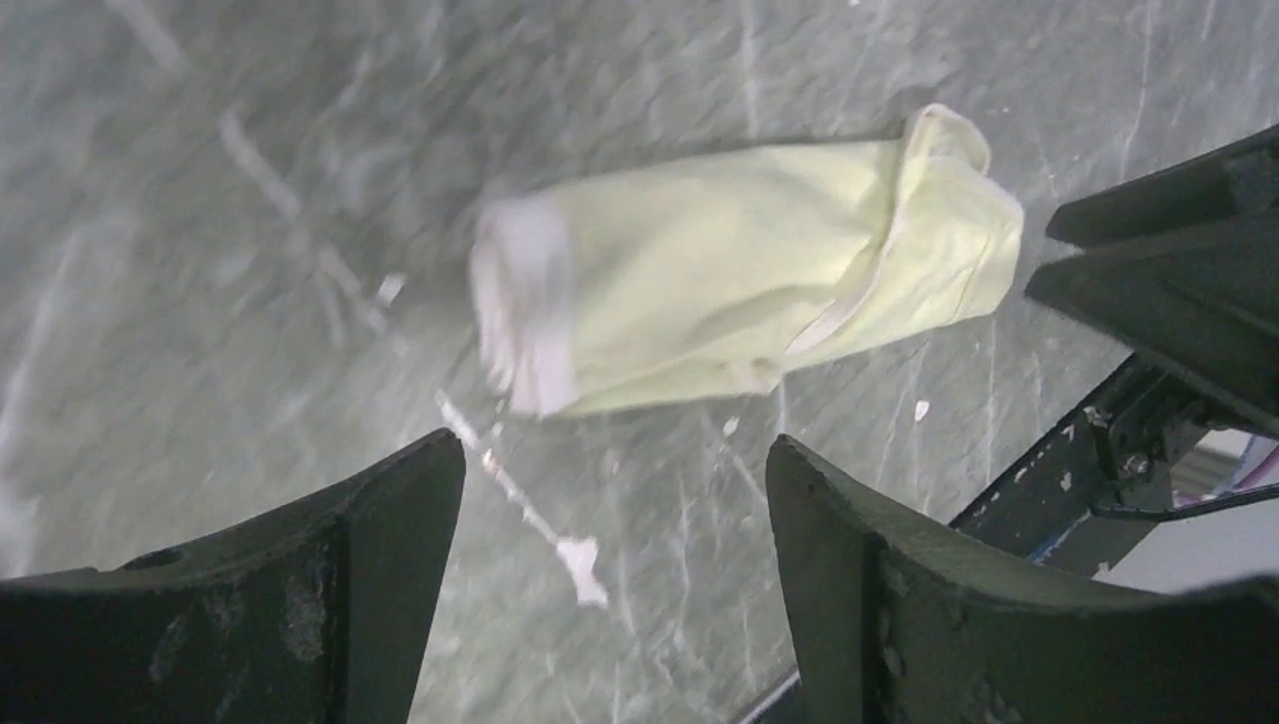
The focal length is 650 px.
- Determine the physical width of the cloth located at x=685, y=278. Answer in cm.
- 9.2 cm.
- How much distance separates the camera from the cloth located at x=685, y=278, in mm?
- 226 mm.
